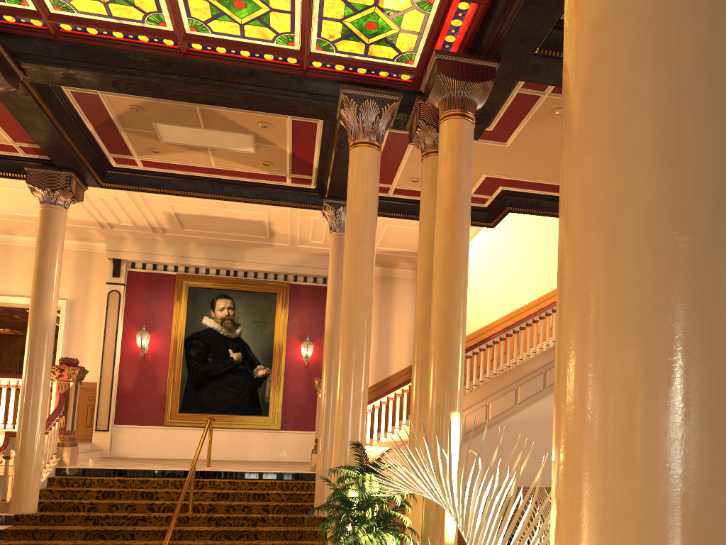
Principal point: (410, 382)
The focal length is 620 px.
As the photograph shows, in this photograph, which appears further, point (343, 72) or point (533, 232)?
point (533, 232)

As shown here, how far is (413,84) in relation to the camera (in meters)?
6.96

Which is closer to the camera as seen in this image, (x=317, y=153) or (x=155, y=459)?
(x=317, y=153)

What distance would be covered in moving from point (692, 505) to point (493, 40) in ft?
19.8

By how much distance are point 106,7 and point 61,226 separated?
4.13 metres

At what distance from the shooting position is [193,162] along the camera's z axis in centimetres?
931

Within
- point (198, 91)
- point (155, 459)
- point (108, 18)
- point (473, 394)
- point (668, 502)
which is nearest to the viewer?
point (668, 502)

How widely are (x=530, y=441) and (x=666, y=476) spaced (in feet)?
35.8

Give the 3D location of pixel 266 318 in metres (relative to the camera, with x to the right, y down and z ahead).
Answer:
(-3.40, -1.49, 14.33)

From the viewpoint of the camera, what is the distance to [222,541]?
28.5ft

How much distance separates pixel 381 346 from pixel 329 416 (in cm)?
571

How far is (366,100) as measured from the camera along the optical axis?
21.8ft

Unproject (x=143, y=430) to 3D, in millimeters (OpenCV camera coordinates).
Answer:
(-5916, 1060, 13641)

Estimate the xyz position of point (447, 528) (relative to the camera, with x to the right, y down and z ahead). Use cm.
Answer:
(35, 135, 573)

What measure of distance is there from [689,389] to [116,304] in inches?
574

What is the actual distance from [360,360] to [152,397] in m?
8.92

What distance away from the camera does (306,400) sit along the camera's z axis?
14.4 metres

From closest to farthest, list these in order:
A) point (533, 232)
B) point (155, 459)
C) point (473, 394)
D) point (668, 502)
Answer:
point (668, 502)
point (473, 394)
point (155, 459)
point (533, 232)

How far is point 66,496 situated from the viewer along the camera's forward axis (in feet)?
30.3

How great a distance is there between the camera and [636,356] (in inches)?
38.7

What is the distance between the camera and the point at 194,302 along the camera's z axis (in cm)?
1404

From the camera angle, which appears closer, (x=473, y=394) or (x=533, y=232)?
(x=473, y=394)

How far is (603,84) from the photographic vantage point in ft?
3.50
